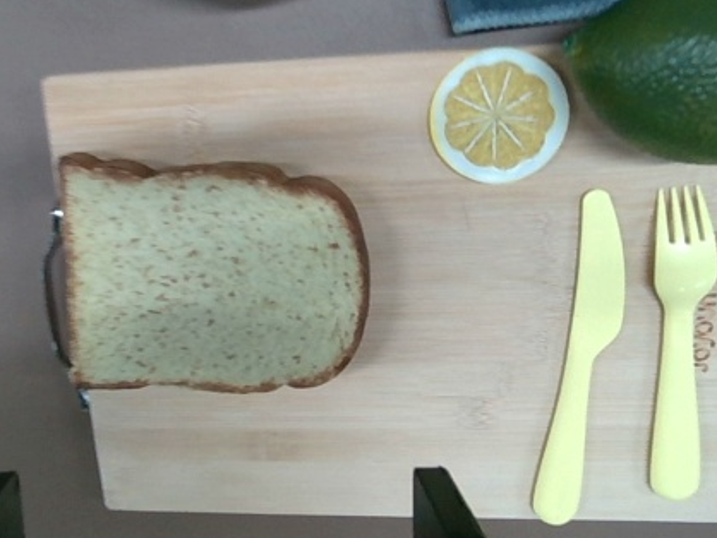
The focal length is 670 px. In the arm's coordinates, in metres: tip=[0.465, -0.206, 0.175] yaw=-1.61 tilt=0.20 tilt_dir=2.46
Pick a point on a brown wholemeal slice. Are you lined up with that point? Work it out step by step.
Brown wholemeal slice: pixel (211, 274)
Spot straight below the gripper: (275, 278)
Error right in the image ≈ -0.030 m
Error up in the image ≈ 0.001 m
Image right, in the arm's axes = (cos(yaw), sin(yaw)) = (cos(-1.61), sin(-1.61)) = (-0.039, -0.999)
Image up, in the arm's axes = (-sin(yaw), cos(yaw)) = (0.999, -0.039)
Move = error right × image right + error up × image up = -0.030 × (-0.039, -0.999) + 0.001 × (0.999, -0.039) = (0.002, 0.030) m
Target = tip + move = (0.465, -0.206) + (0.002, 0.030) = (0.467, -0.176) m
Length of the move = √(0.002² + 0.030²) = 0.030 m
Lined up (within 0.02 m)? 0.030 ≥ 0.02, so no
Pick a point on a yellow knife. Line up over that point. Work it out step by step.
Yellow knife: pixel (580, 355)
Spot straight below the gripper: (275, 278)
Error right in the image ≈ 0.144 m
Error up in the image ≈ -0.038 m
Image right, in the arm's axes = (cos(yaw), sin(yaw)) = (cos(-1.61), sin(-1.61)) = (-0.039, -0.999)
Image up, in the arm's axes = (-sin(yaw), cos(yaw)) = (0.999, -0.039)
Move = error right × image right + error up × image up = 0.144 × (-0.039, -0.999) + (-0.038) × (0.999, -0.039) = (-0.044, -0.142) m
Target = tip + move = (0.465, -0.206) + (-0.044, -0.142) = (0.421, -0.348) m
Length of the move = √((-0.044)² + (-0.142)²) = 0.149 m
Lined up before moving (within 0.02 m)? 0.149 ≥ 0.02, so no
